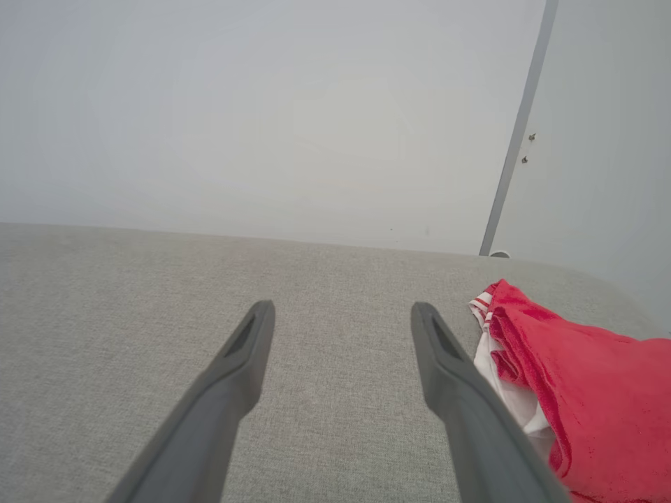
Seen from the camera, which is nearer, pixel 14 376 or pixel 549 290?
pixel 14 376

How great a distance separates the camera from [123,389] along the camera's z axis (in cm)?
23.6

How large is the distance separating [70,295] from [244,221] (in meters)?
0.328

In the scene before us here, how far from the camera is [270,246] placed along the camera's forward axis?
42.9 cm

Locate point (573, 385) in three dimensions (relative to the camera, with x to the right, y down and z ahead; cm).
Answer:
(14.5, 8.2, 20.5)

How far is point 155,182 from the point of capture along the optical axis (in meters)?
0.605

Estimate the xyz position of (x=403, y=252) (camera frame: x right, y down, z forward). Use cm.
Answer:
(8.5, 0.2, 43.0)

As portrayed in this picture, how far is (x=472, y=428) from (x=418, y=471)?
0.164 meters

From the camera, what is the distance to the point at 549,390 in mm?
203

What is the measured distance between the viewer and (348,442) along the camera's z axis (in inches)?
8.28

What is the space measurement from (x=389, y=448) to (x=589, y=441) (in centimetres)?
10.9

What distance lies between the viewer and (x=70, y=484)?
0.186m

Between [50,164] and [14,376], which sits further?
[50,164]

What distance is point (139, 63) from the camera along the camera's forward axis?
0.510m

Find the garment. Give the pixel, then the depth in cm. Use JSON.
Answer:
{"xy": [625, 399], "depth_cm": 19.6}

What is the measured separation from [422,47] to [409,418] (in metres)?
0.472

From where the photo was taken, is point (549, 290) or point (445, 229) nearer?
point (549, 290)

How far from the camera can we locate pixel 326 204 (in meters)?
0.602
